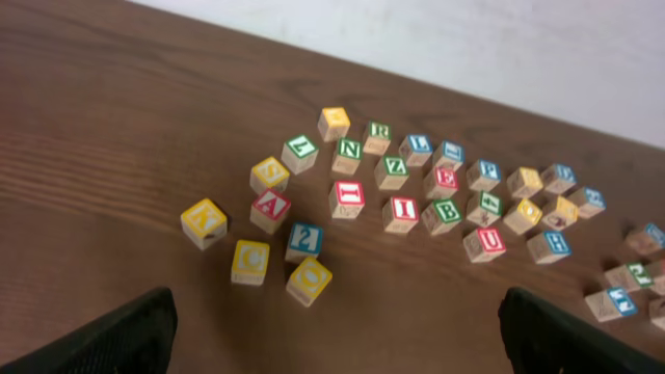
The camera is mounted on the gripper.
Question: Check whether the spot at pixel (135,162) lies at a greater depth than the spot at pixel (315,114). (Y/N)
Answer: N

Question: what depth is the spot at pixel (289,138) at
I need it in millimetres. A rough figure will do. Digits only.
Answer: 431

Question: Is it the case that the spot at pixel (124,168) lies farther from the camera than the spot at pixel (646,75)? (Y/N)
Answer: N

